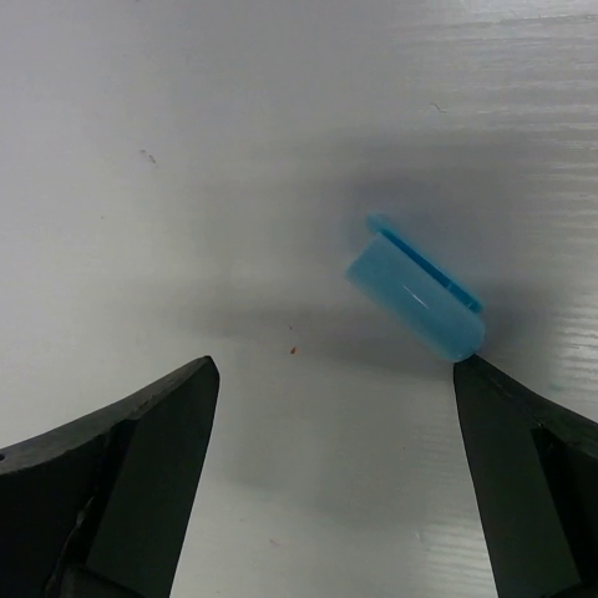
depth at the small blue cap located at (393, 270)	13.7 centimetres
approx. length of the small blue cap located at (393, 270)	4.3 centimetres
